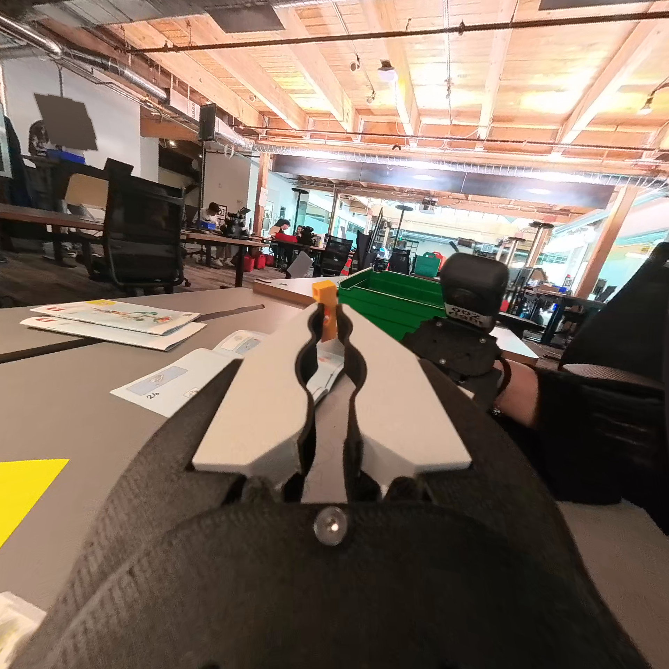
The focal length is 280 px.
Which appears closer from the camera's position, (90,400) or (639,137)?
(90,400)

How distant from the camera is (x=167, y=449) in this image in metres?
0.067

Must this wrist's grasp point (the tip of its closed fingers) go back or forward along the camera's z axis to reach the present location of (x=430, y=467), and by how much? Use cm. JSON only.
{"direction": "back", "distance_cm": 8.8}

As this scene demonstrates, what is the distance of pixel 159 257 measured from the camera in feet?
6.383

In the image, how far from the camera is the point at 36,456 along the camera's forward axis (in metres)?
0.183

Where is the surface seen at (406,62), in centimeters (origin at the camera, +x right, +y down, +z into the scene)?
(99.8, -375.1, 387.6)

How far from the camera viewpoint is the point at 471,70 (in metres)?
3.849

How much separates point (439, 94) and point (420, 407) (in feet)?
20.059

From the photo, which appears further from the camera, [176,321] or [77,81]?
[77,81]

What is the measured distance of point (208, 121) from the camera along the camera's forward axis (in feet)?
9.010

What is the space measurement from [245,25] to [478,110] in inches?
158.03

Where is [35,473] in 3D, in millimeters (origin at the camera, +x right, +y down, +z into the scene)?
(-184, 85, 172)

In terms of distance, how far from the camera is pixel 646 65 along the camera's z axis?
3.199 meters

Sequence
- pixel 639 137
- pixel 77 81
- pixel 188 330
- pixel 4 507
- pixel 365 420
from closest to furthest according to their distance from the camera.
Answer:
1. pixel 365 420
2. pixel 4 507
3. pixel 188 330
4. pixel 639 137
5. pixel 77 81

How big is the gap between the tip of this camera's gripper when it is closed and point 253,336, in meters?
0.289

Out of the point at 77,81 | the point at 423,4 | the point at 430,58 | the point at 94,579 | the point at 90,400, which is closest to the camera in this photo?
the point at 94,579

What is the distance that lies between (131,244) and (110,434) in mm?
2022

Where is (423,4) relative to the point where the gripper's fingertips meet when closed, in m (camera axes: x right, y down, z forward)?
(0.957, -3.521, 2.854)

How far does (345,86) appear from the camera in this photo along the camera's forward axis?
4.793 m

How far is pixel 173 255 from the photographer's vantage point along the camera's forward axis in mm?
2028

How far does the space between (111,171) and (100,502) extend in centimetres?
197.2

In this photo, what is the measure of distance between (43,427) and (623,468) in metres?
0.478

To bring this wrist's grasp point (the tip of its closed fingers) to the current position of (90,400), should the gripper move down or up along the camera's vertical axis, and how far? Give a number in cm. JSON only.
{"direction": "down", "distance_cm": 7.2}

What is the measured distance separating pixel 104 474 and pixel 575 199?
7000 millimetres

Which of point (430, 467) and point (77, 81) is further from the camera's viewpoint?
point (77, 81)

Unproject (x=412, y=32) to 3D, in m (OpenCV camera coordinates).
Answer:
(0.747, -2.893, 2.693)

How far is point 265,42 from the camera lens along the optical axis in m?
3.251
